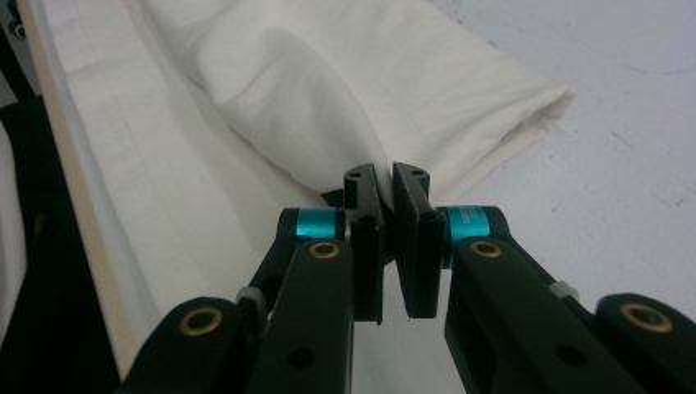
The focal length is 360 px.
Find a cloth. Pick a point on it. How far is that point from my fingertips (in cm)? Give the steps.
Where the fingertips would meet: at (375, 217), depth ≈ 11.2 cm
Cloth: at (233, 99), depth ≈ 17.7 cm
Ahead = object depth - fingertip depth = 17.7 - 11.2 = 6.5 cm
Right of the fingertips ≈ -6.5 cm
Down from the fingertips ≈ -5.5 cm
Straight-line distance = √(ahead² + right² + down²) = √(6.5² + (-6.5)² + (-5.5)²) = 10.7 cm
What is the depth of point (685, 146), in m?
0.185
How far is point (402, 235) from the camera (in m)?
0.092
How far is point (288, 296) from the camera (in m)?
0.060
